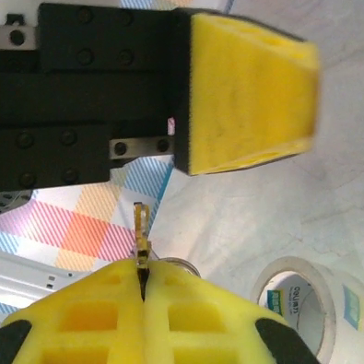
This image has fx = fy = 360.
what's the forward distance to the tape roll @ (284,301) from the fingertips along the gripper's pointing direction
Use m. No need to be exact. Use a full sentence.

Moving straight along its axis, the tool tip reaches the level of the tape roll @ (284,301) after 0.17 meters.

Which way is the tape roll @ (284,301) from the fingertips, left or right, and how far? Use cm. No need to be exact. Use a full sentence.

To be in line with the tape roll @ (284,301), the fingertips should slide 14 centimeters right.

